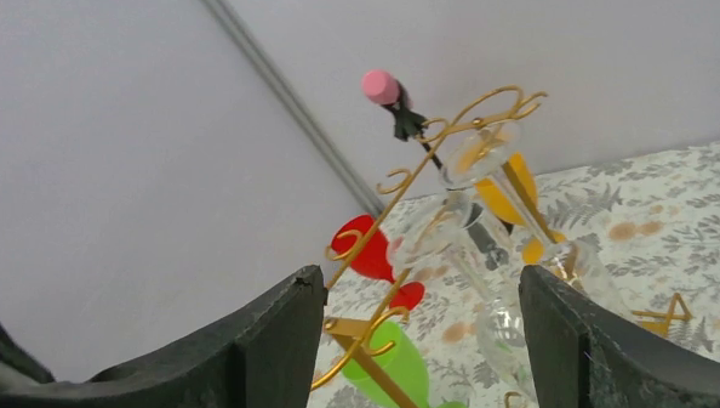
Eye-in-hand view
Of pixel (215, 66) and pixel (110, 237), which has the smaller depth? pixel (110, 237)
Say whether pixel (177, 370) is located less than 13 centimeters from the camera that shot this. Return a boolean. true
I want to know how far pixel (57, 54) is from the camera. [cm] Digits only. 88.5
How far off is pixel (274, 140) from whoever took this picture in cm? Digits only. 112.9
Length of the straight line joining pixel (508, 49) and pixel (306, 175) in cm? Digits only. 53.0
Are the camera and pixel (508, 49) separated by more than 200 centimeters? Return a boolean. false
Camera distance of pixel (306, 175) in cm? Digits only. 117.0
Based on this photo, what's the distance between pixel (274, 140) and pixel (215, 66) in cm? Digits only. 18.2
